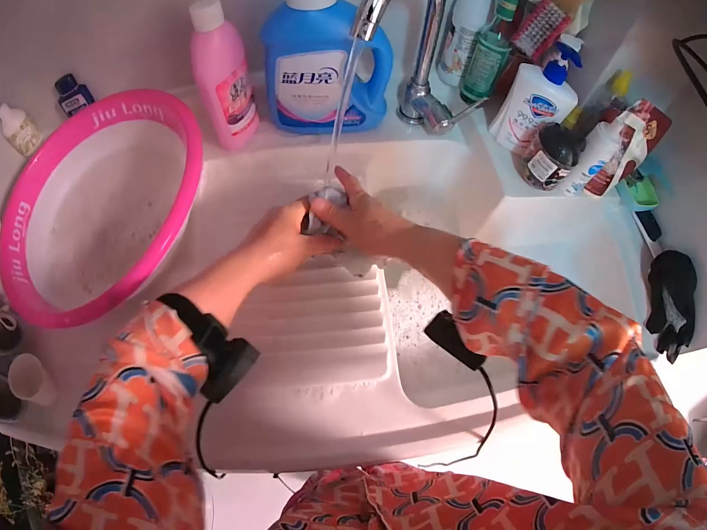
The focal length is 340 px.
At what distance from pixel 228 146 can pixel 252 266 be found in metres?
0.261

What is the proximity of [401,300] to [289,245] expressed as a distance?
0.253m

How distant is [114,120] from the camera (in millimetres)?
402

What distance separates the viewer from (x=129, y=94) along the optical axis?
1.295 ft

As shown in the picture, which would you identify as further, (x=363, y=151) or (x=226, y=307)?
(x=363, y=151)

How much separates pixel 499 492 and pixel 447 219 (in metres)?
0.468

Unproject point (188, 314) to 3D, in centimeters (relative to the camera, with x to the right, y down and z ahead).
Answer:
(-13.6, 4.1, 25.8)

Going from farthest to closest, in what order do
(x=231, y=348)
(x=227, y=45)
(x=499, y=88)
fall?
(x=499, y=88) → (x=227, y=45) → (x=231, y=348)

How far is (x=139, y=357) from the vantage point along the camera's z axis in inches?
8.04

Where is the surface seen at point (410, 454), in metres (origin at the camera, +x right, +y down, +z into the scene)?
(0.072, 0.228, 0.365)

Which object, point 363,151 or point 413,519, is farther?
point 363,151

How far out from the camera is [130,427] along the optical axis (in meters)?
0.177

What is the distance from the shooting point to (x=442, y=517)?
231mm

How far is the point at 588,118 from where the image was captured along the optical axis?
0.398 metres

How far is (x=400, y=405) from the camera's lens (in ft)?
1.259

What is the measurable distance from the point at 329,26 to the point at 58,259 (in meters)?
0.515

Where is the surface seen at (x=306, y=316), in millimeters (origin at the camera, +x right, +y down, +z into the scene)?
(-55, 61, 402)

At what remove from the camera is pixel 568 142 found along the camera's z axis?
37.4 cm

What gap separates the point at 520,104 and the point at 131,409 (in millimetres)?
540

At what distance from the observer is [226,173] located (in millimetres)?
479

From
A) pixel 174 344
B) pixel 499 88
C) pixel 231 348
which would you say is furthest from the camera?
pixel 499 88

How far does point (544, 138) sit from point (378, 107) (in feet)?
0.809
